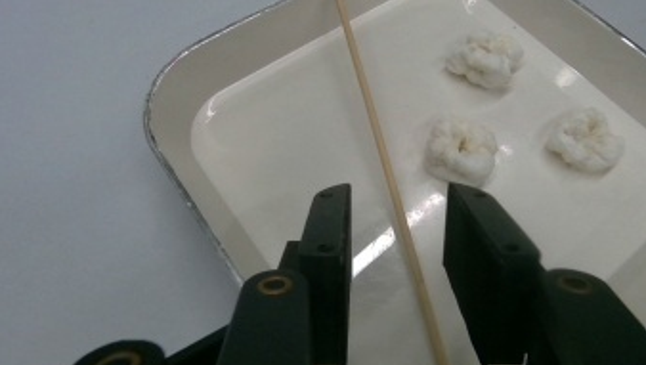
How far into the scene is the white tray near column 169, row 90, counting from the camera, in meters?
Approx. 0.138 m.
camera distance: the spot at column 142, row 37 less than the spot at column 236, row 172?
No.
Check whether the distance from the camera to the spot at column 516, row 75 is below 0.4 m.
Yes.
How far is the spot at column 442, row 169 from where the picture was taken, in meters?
Approx. 0.129 m.
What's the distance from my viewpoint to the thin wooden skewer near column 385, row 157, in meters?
Approx. 0.139 m.
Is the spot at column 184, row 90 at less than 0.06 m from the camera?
No.
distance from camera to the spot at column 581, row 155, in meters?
Approx. 0.127 m.
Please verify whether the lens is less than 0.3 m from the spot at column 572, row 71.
Yes.
